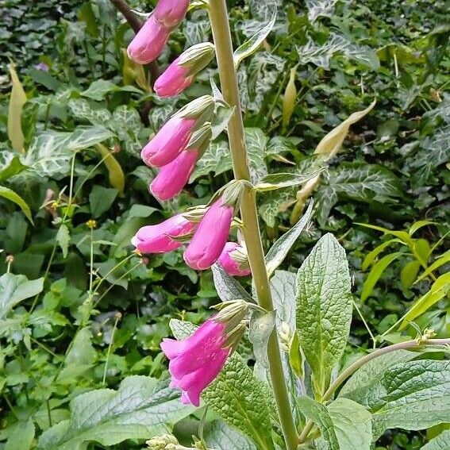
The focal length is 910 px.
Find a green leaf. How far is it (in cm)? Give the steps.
Position in the image: (324, 308)
Endpoints: (319, 397), (328, 233)
Size in pixels = √((328 − 319)² + (397 − 233)²) = 164 px
Physical size ≈ 9.0 cm
Depth = focal length × physical size / size in pixels = 910 × 9.0 / 164 = 49.9 cm
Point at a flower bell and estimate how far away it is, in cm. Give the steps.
Position in the image: (205, 351)
Endpoints: (176, 386), (244, 301)
Size in pixels = √((244 − 176)² + (386 − 301)²) = 109 px
Physical size ≈ 5.0 cm
Depth = focal length × physical size / size in pixels = 910 × 5.0 / 109 = 41.7 cm
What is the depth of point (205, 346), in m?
0.418
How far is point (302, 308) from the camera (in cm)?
49.2
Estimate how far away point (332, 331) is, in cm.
49.5
